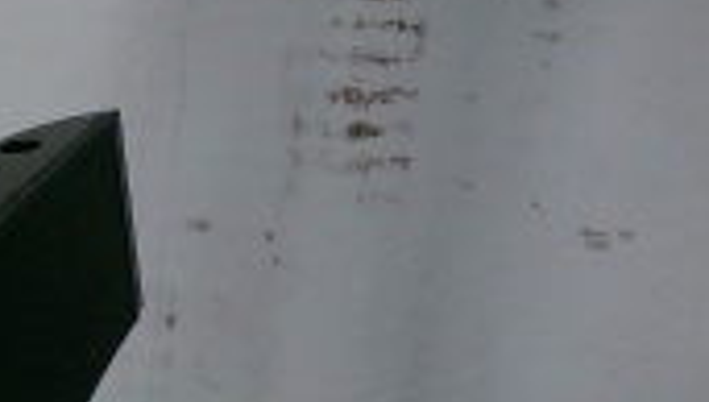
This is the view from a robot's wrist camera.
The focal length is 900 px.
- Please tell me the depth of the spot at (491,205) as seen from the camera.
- 27.5 cm.
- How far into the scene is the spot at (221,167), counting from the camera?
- 28.9 cm.
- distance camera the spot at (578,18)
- 27.0 cm.
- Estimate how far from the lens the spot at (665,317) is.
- 26.6 cm.
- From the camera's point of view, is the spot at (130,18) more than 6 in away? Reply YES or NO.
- YES.
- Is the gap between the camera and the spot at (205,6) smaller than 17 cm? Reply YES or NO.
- NO.
